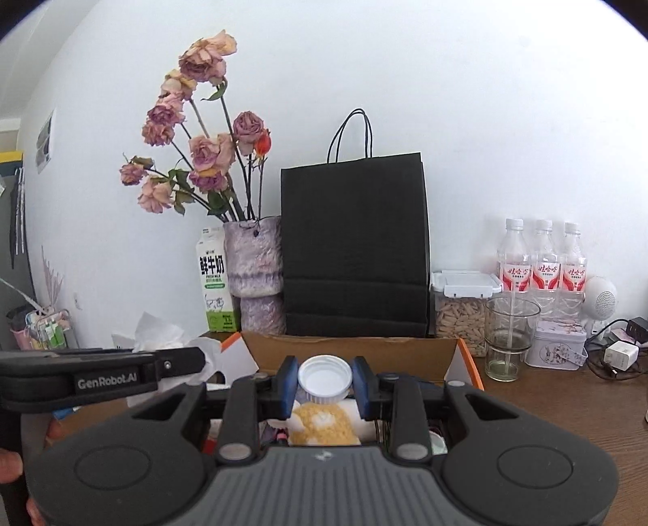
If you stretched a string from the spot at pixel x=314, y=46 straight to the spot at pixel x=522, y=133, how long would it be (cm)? 47.5 cm
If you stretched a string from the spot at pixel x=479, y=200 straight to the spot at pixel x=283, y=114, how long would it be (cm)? 44.6 cm
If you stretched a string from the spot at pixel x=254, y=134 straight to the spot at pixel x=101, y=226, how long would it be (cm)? 94.1 cm
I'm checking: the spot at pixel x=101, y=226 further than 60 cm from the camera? yes
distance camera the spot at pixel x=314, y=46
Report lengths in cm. 50.4 cm
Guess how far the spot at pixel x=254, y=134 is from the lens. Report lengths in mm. 424 mm
